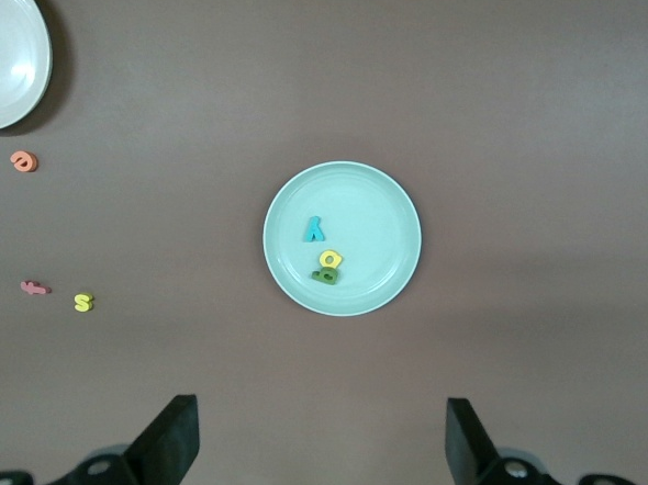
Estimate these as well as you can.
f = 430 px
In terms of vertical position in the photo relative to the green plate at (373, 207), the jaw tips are further down.
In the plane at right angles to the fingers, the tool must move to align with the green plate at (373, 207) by 4.0 centimeters right and 7.3 centimeters up.
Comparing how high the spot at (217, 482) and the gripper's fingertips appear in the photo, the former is lower.
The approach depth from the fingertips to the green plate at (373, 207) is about 38.9 centimeters.
